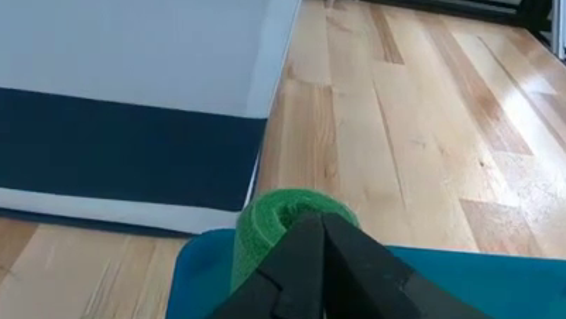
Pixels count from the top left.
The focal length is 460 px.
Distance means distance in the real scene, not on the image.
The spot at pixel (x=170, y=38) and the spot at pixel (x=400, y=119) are 0.278 meters apart.
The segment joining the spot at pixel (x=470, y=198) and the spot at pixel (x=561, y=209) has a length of 0.071 meters.
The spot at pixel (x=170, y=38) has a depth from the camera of 0.178 meters.
